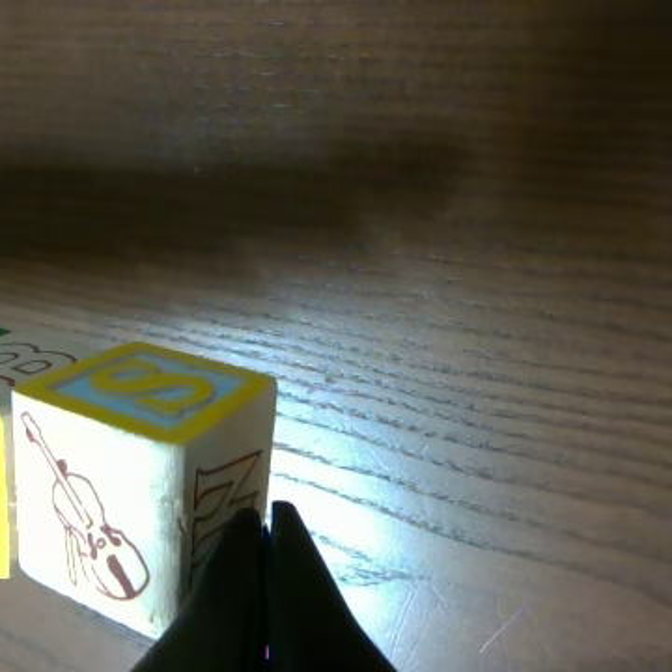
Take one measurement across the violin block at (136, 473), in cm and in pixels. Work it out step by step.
Physical size ≈ 4.5 cm
Edges: (121, 622), (150, 345)
Apparent size = √((150 − 121)² + (622 − 345)²) = 279 px
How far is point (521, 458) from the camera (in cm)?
15.0
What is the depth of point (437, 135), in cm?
13.8
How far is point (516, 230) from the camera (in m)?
0.138
